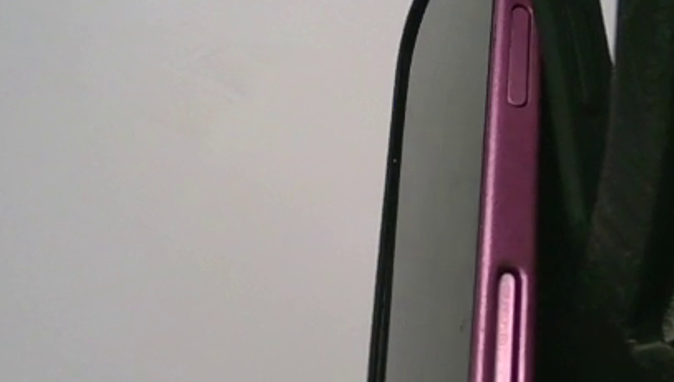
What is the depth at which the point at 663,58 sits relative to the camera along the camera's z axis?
2.66 inches

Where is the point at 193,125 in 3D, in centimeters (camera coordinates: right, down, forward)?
(-10.5, -4.7, 53.2)

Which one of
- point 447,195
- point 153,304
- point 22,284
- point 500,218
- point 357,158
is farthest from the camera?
point 22,284

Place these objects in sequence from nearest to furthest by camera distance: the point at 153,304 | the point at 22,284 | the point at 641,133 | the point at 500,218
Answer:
the point at 641,133
the point at 500,218
the point at 153,304
the point at 22,284

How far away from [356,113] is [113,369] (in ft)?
0.862

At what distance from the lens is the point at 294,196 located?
0.499 metres

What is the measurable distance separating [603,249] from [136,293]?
492 mm

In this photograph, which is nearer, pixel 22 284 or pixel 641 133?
pixel 641 133

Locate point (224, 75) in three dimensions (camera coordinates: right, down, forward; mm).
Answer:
(-81, -83, 528)

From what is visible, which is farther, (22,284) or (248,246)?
(22,284)

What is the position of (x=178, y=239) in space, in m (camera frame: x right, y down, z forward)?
(-0.116, 0.036, 0.527)

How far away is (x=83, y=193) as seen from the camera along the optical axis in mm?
558

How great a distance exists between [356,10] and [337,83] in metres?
0.051

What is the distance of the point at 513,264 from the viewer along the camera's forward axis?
0.297ft

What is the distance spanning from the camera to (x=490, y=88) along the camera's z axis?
0.101m

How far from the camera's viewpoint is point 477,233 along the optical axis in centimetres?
9.4

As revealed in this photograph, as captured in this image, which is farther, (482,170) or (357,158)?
(357,158)

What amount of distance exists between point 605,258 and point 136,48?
0.519m

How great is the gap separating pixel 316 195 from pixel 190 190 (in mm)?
99

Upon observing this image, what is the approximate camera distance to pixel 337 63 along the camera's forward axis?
498 mm

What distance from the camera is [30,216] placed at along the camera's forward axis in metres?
0.573

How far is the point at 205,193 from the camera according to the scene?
52.3 centimetres

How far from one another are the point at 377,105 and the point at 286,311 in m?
0.153
